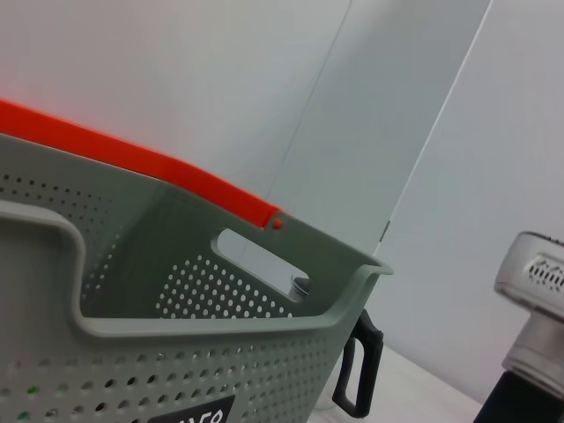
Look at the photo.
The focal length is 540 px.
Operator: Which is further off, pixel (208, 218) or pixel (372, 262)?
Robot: pixel (208, 218)
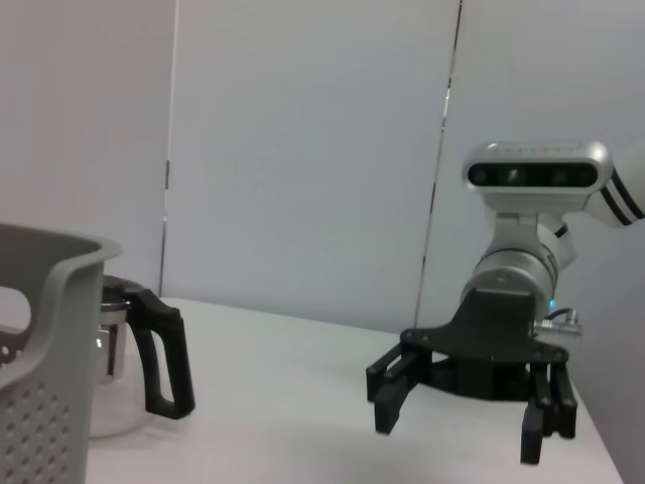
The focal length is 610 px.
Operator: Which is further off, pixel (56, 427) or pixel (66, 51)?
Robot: pixel (66, 51)
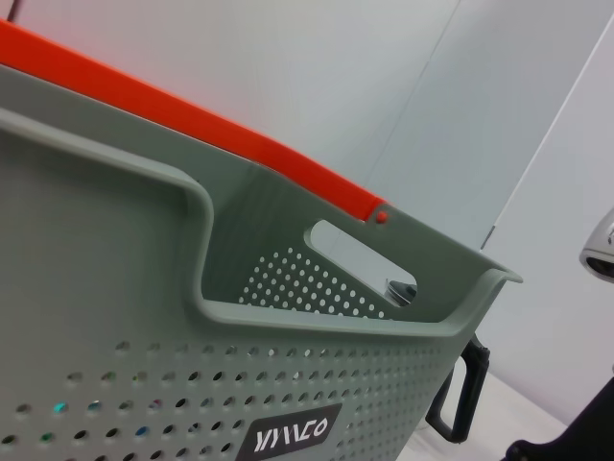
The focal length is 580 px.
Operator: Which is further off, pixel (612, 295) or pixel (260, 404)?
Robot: pixel (612, 295)
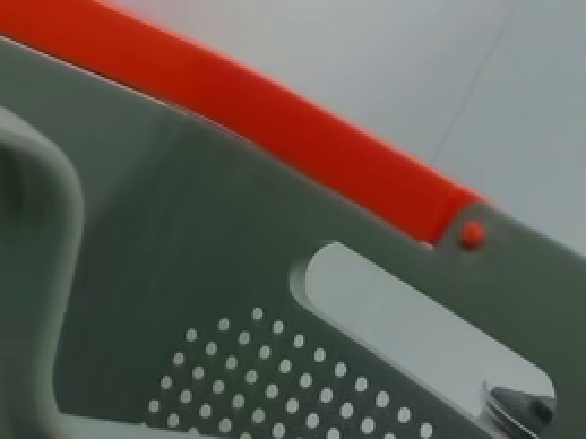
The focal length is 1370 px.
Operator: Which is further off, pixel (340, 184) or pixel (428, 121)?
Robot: pixel (428, 121)
